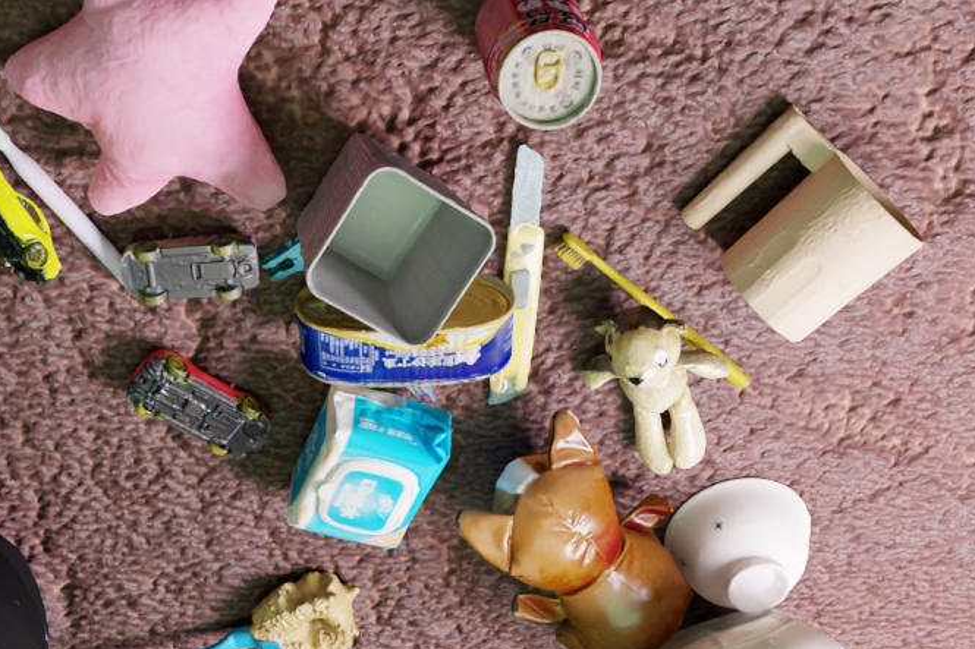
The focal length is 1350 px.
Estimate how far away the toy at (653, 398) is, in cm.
96.0
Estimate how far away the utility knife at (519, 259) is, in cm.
93.3
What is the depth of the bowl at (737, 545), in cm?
105.6
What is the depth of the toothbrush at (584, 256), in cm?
95.2
